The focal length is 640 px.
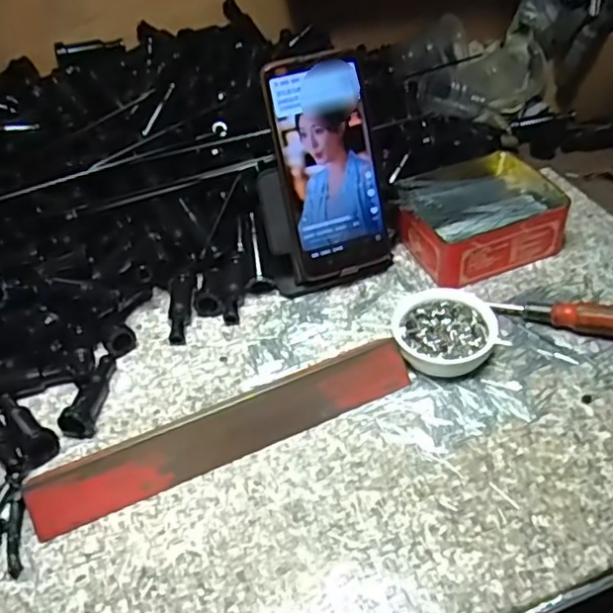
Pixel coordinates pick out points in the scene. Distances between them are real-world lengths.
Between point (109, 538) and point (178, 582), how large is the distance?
5.6 centimetres

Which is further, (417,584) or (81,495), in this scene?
(81,495)

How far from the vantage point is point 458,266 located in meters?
0.510

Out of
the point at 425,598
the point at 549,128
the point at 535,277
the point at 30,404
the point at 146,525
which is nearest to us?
the point at 425,598

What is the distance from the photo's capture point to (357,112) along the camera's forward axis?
1.632 feet

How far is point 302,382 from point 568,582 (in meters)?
0.200

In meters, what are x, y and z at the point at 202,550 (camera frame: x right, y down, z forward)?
(-0.062, 0.145, 0.382)

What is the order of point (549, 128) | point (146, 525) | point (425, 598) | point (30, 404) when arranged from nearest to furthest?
point (425, 598) < point (146, 525) < point (30, 404) < point (549, 128)

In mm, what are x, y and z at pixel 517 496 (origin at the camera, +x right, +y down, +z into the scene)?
(128, 115, 388)

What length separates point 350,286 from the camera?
54.4 centimetres

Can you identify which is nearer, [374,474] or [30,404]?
[374,474]

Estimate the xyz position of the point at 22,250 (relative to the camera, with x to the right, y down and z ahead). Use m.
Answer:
(-0.236, -0.046, 0.533)

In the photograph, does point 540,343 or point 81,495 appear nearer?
point 81,495

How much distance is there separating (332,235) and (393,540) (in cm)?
24.4

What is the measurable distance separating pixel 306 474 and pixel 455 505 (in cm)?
9.5

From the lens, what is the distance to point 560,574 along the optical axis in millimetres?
353

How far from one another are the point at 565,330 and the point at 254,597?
293mm

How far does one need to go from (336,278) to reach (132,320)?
0.570 ft

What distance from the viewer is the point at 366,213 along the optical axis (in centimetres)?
52.2

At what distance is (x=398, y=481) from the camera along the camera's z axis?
0.404m

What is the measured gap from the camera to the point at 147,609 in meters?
0.359

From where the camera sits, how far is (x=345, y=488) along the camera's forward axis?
403 millimetres

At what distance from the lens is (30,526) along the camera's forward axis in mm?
400
